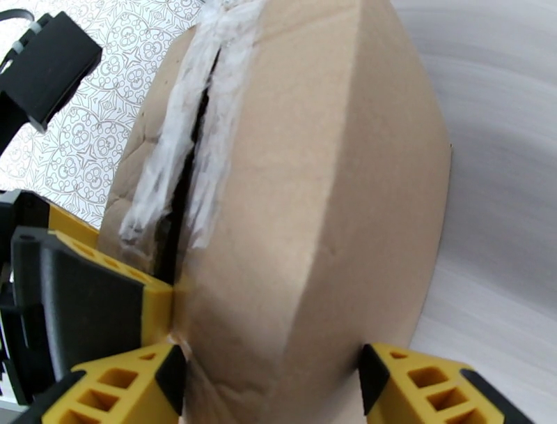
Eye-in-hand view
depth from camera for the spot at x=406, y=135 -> 3.6 in
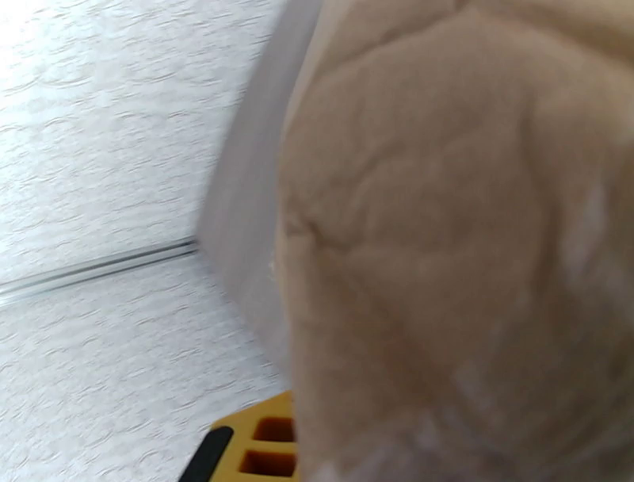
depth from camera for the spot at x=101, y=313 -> 19.2 in
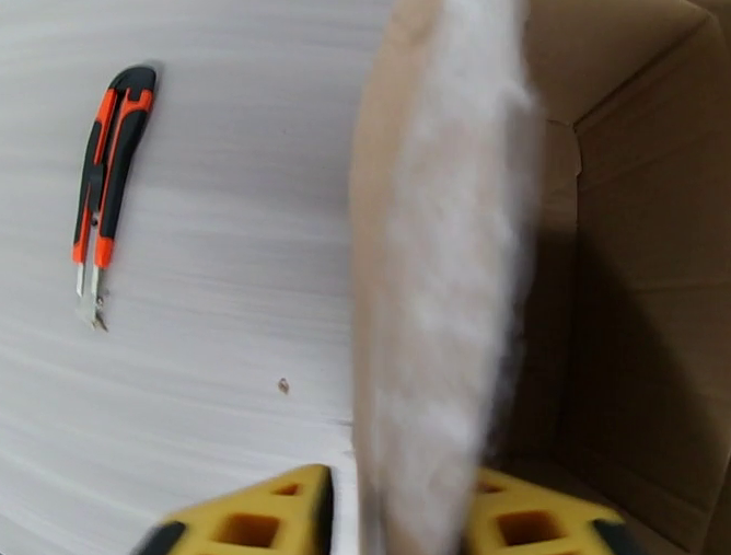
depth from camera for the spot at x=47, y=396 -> 10.5 in
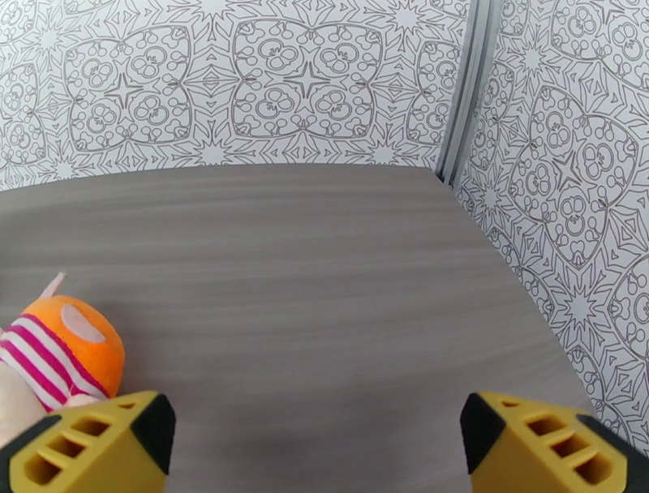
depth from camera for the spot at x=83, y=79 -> 12.6 in
